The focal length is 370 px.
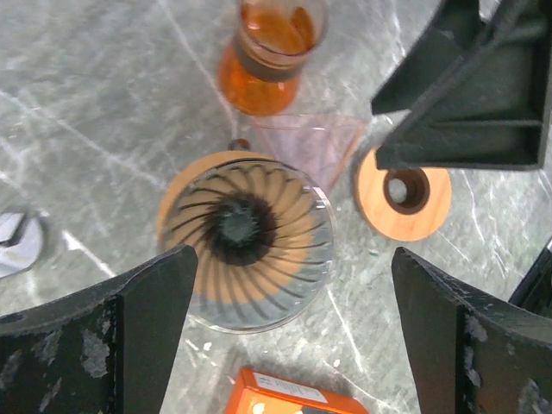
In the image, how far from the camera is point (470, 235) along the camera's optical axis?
0.46 meters

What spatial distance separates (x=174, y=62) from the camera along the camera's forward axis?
40.2 centimetres

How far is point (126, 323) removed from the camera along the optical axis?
0.10 meters

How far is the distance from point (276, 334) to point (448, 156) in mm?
280

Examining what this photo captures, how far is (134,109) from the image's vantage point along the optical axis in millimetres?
390

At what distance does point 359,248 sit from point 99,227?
10.73 inches

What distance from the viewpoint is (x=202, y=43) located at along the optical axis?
410 mm

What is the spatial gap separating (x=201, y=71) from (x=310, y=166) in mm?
156

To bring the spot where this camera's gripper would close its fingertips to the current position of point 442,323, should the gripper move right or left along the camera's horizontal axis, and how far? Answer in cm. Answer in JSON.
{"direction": "right", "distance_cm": 3.5}

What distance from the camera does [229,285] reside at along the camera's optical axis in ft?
0.89

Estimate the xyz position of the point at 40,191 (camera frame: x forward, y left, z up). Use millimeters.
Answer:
(366, 219, 14)

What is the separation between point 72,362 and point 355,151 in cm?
39.6

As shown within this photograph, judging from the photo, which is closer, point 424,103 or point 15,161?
point 424,103

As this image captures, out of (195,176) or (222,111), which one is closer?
(195,176)

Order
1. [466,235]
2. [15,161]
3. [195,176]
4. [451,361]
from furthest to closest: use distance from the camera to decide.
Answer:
[466,235] → [15,161] → [195,176] → [451,361]

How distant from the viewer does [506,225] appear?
0.47 m

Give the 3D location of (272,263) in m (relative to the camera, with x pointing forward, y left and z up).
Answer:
(0.289, 0.002, -0.044)

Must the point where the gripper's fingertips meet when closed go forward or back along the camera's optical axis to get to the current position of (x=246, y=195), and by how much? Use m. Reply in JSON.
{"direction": "forward", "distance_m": 0.141}

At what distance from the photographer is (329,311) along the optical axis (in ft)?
1.35

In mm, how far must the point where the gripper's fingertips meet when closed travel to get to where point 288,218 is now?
145

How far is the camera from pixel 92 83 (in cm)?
38.4

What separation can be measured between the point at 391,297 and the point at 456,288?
35.5 centimetres

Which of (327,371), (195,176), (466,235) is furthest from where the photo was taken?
(466,235)

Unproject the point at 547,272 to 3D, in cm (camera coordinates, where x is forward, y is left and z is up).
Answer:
(46.6, -36.4, -8.8)

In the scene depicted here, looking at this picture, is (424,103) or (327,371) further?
(327,371)

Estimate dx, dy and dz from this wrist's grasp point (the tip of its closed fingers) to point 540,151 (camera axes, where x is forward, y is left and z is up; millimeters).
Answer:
(16, -118, 45)

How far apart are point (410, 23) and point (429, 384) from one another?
0.48 metres
